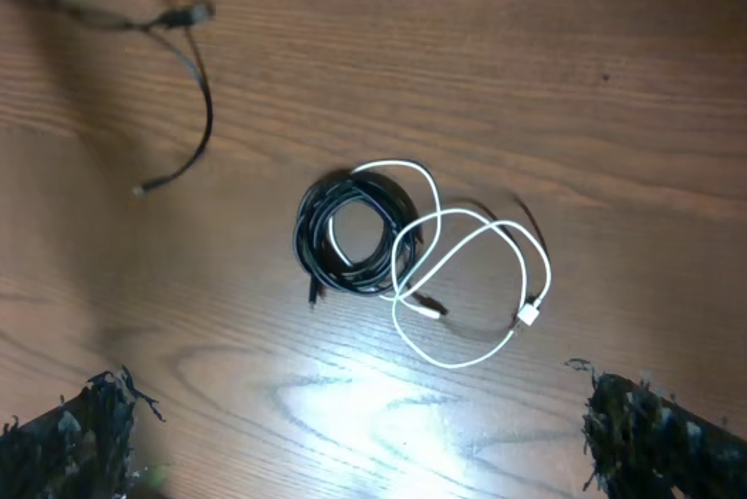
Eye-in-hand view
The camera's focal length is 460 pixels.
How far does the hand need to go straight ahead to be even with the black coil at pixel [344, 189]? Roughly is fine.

The black coil at pixel [344, 189] is 12 inches ahead.

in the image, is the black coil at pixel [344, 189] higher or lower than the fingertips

In the image, the black coil at pixel [344, 189] appears higher than the fingertips.

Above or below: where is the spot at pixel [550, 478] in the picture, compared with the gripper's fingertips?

In the picture, the spot at pixel [550, 478] is below the gripper's fingertips.

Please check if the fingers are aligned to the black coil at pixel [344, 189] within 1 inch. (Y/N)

N

